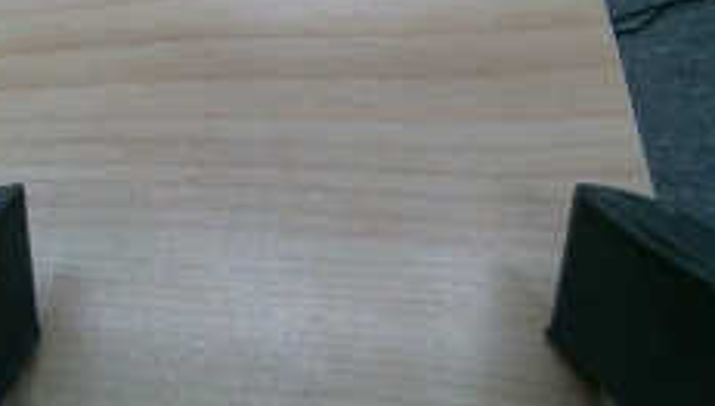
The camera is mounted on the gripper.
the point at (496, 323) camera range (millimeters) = 108
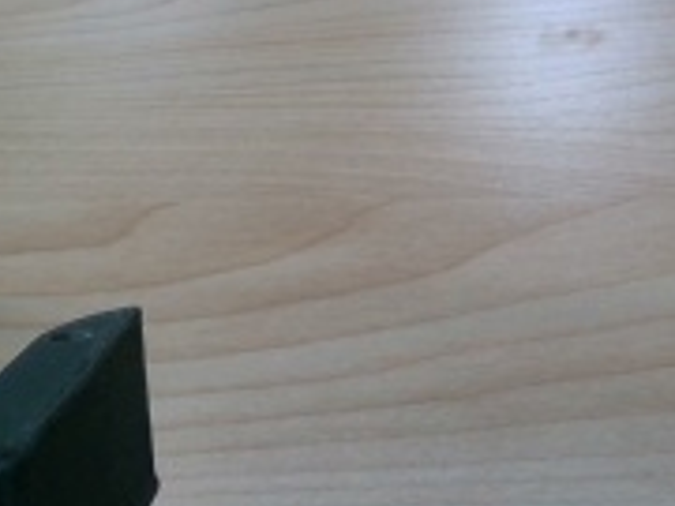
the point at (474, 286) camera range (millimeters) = 171
